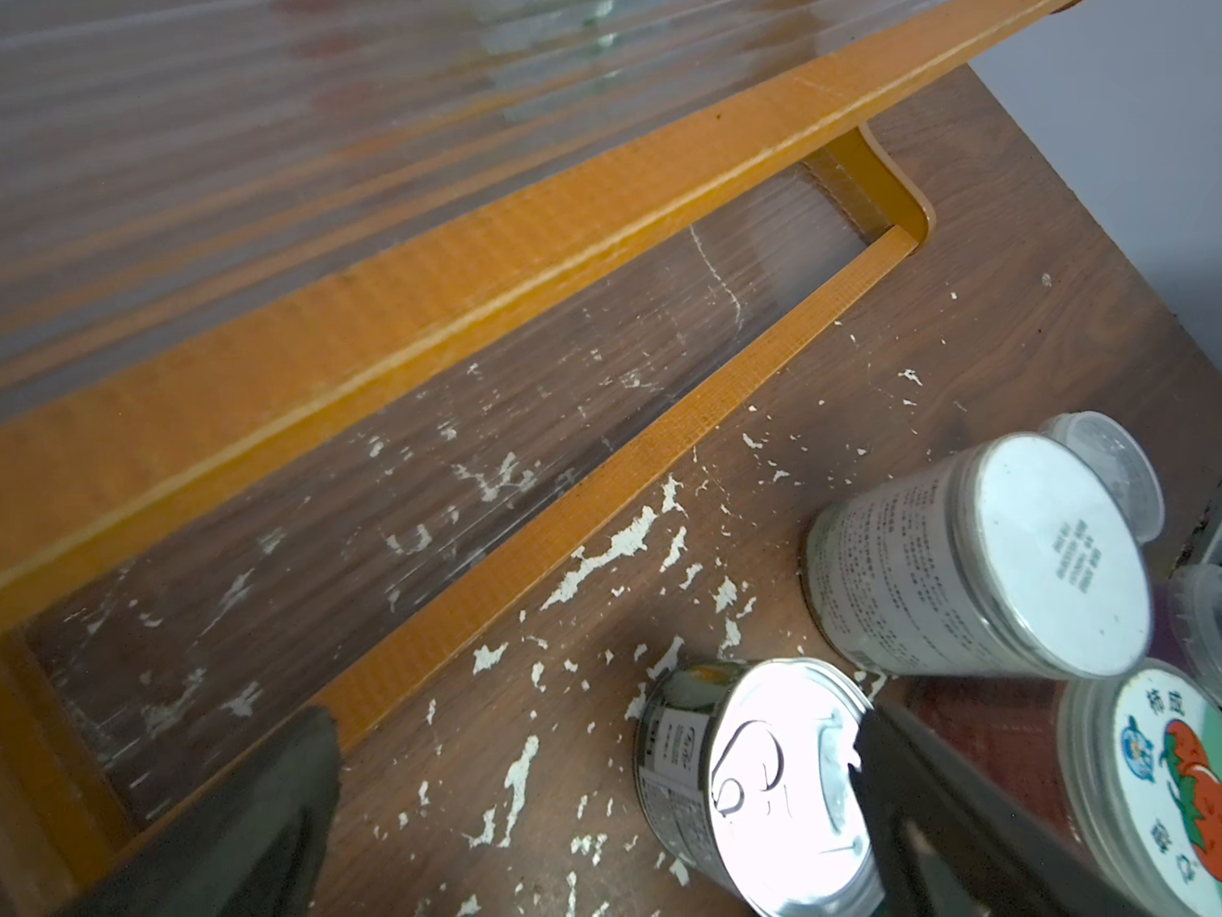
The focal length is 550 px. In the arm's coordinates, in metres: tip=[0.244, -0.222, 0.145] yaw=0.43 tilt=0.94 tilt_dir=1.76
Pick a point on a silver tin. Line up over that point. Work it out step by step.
Silver tin: pixel (742, 753)
Going straight down, the gripper lands at: (485, 712)
Offset right in the picture ≈ 0.076 m
Offset up in the picture ≈ -0.010 m
Picture right, in the arm's axes = (cos(yaw), sin(yaw)) = (cos(0.43), sin(0.43)) = (0.909, 0.417)
Picture up, in the arm's axes = (-sin(yaw), cos(yaw)) = (-0.417, 0.909)
Move = offset right × picture right + offset up × picture up = 0.076 × (0.909, 0.417) + (-0.010) × (-0.417, 0.909) = (0.073, 0.023) m
New position = tip + move = (0.244, -0.222) + (0.073, 0.023) = (0.317, -0.199) m
Length of the move = √(0.073² + 0.023²) = 0.077 m
Already lined up (within 0.02 m)? 0.077 ≥ 0.02, so no
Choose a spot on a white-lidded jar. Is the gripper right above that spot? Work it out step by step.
White-lidded jar: pixel (974, 568)
Going straight down, the gripper lands at: (485, 712)
Offset right in the picture ≈ 0.156 m
Offset up in the picture ≈ 0.044 m
Picture right, in the arm's axes = (cos(yaw), sin(yaw)) = (cos(0.43), sin(0.43)) = (0.909, 0.417)
Picture up, in the arm's axes = (-sin(yaw), cos(yaw)) = (-0.417, 0.909)
Move = offset right × picture right + offset up × picture up = 0.156 × (0.909, 0.417) + 0.044 × (-0.417, 0.909) = (0.123, 0.105) m
New position = tip + move = (0.244, -0.222) + (0.123, 0.105) = (0.367, -0.117) m
Length of the move = √(0.123² + 0.105²) = 0.162 m
Lined up (within 0.02 m)? 0.162 ≥ 0.02, so no
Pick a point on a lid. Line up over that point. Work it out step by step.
Lid: pixel (1044, 538)
Going straight down, the gripper lands at: (485, 712)
Offset right in the picture ≈ 0.184 m
Offset up in the picture ≈ 0.054 m
Picture right, in the arm's axes = (cos(yaw), sin(yaw)) = (cos(0.43), sin(0.43)) = (0.909, 0.417)
Picture up, in the arm's axes = (-sin(yaw), cos(yaw)) = (-0.417, 0.909)
Move = offset right × picture right + offset up × picture up = 0.184 × (0.909, 0.417) + 0.054 × (-0.417, 0.909) = (0.145, 0.126) m
New position = tip + move = (0.244, -0.222) + (0.145, 0.126) = (0.389, -0.096) m
Length of the move = √(0.145² + 0.126²) = 0.192 m
Already lined up (within 0.02 m)? 0.192 ≥ 0.02, so no
